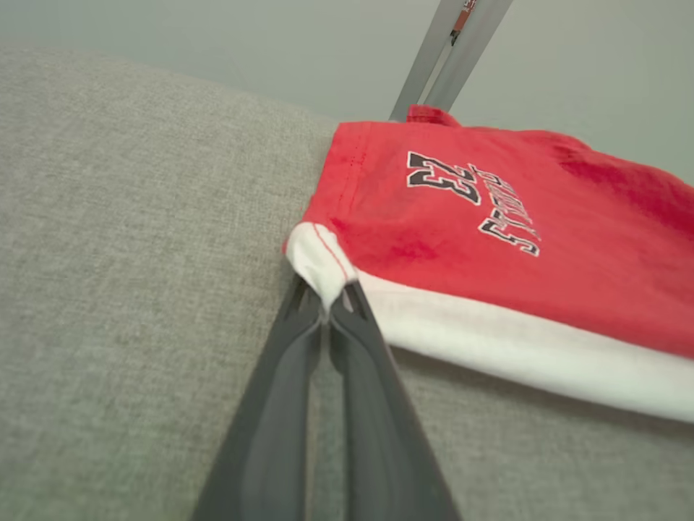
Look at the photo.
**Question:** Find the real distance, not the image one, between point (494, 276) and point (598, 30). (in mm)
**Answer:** I'd say 506 mm.

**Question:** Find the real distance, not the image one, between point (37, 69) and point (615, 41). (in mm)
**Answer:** I'd say 609 mm.

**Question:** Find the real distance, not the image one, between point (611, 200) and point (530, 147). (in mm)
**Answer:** I'd say 55 mm.

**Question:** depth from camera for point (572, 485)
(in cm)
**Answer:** It's roughly 10.3 cm from the lens.

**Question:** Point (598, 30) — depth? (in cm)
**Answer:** Its depth is about 44.5 cm.

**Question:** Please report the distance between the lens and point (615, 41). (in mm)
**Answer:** About 456 mm.

